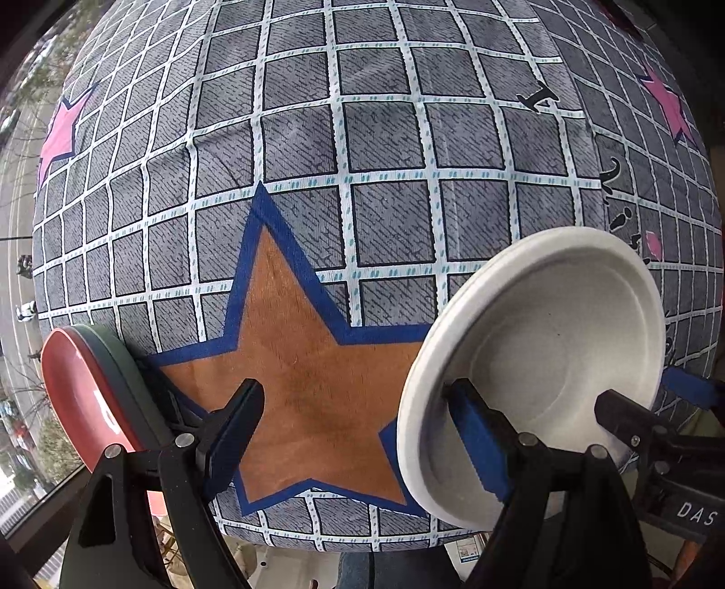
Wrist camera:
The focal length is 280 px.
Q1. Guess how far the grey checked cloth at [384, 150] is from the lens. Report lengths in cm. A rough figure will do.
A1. Depth: 13 centimeters.

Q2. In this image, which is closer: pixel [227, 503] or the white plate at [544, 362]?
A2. The white plate at [544, 362], I think.

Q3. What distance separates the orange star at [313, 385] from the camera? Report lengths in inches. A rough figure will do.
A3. That's 6 inches.

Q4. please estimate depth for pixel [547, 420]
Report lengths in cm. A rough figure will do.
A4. 14 centimeters from the camera.

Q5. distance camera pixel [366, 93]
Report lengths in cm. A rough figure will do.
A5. It's 13 centimeters away.

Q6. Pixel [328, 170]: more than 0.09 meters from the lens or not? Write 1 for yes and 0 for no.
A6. 1

